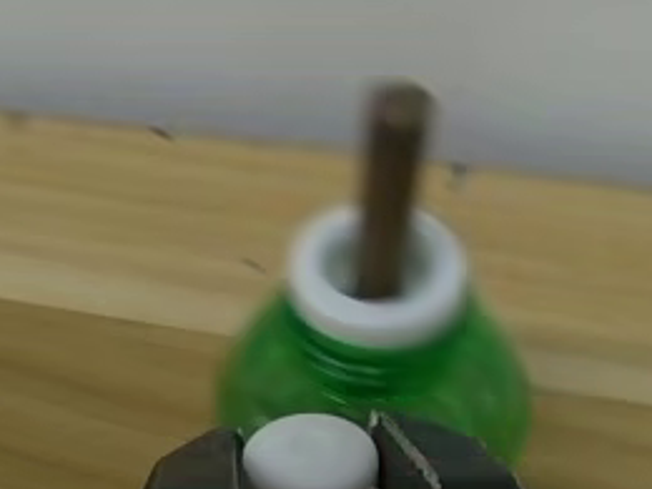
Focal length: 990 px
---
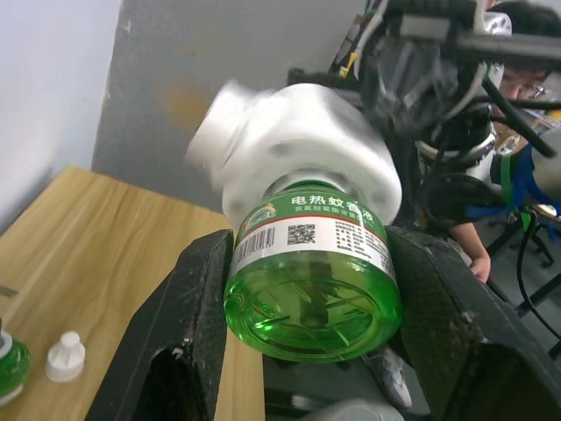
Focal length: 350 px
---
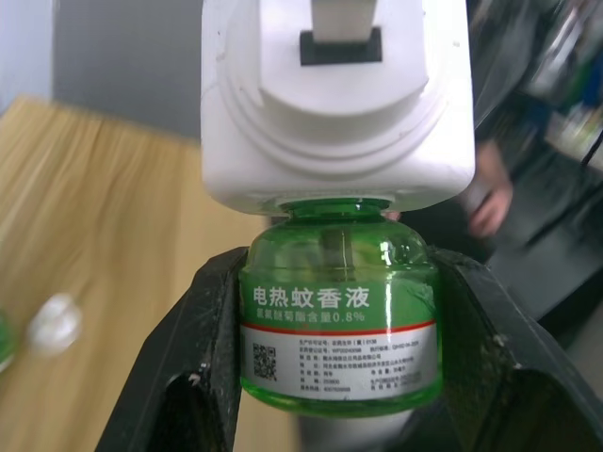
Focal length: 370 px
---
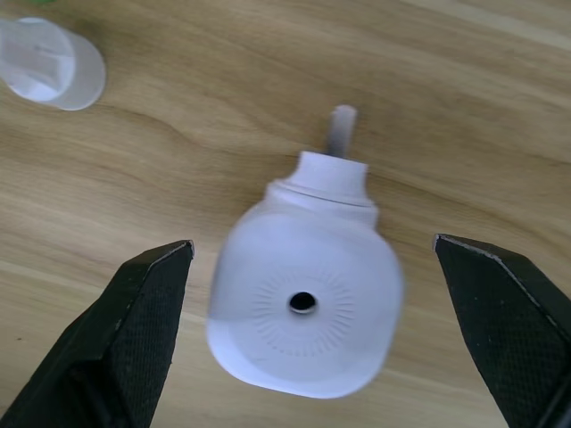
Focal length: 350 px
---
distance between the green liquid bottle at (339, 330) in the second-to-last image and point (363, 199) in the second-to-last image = 1.0 inches
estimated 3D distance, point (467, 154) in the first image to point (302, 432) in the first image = 5.4 inches
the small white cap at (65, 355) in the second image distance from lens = 10.5 inches
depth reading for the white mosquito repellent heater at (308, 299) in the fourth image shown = 3.8 inches
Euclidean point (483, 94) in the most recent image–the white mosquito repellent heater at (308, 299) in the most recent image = 3.9 inches
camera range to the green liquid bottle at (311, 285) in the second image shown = 2.9 inches
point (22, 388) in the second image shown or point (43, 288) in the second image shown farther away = point (43, 288) in the second image shown
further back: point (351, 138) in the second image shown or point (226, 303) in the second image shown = point (351, 138) in the second image shown
